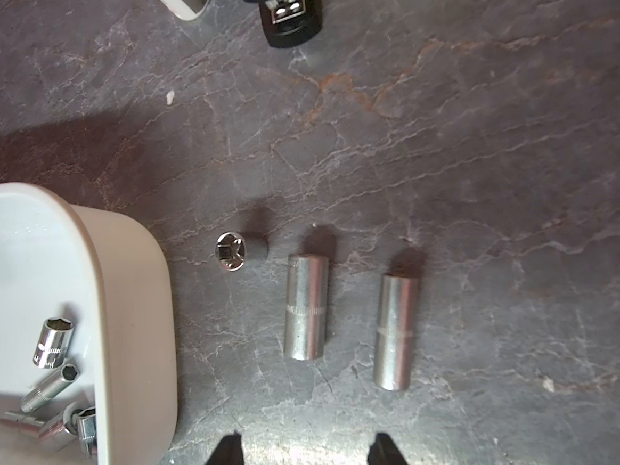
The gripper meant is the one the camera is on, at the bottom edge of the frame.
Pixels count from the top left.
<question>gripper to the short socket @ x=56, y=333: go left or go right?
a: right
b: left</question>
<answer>b</answer>
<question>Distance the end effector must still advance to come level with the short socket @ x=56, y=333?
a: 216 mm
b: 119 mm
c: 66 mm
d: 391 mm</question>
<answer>b</answer>
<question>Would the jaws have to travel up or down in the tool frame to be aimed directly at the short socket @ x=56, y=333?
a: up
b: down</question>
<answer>b</answer>
